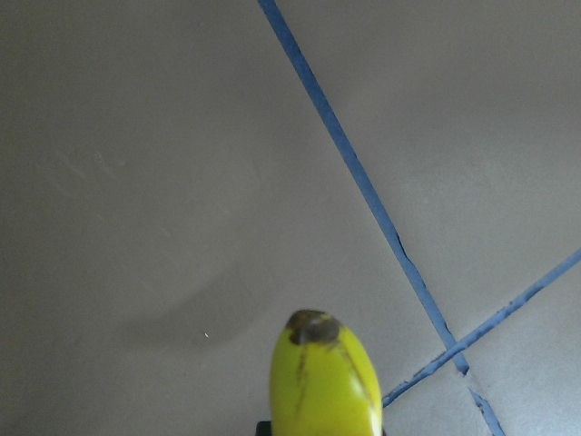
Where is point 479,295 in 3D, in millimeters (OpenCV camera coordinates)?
(154, 61, 344)

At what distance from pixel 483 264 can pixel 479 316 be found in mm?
43

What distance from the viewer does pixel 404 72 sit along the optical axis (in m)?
0.30

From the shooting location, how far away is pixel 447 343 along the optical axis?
0.34m

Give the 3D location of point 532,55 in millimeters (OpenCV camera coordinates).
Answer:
(187, -127, 326)

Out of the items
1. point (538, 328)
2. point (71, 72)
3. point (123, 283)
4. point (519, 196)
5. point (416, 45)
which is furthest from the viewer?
point (538, 328)

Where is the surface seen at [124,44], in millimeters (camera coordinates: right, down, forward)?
(-103, -109, 262)

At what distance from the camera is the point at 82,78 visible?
0.26m

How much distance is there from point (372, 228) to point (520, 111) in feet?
0.49

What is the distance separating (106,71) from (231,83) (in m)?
0.08

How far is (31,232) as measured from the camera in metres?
0.26

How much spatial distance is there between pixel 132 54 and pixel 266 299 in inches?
7.25

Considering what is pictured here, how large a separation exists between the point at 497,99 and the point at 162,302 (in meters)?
0.29

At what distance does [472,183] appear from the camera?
0.33 meters

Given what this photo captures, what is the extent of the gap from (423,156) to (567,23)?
0.526ft

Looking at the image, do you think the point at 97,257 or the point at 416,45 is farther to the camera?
the point at 416,45

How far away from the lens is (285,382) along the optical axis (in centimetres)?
16.2

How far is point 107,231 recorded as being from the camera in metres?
0.27

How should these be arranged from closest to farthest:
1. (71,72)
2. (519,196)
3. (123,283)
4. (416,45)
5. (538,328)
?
(71,72) → (123,283) → (416,45) → (519,196) → (538,328)

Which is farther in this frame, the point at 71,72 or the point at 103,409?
the point at 103,409

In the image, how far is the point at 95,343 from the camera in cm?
28.1

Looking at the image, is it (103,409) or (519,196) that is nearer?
(103,409)

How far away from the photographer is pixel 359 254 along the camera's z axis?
0.32 m
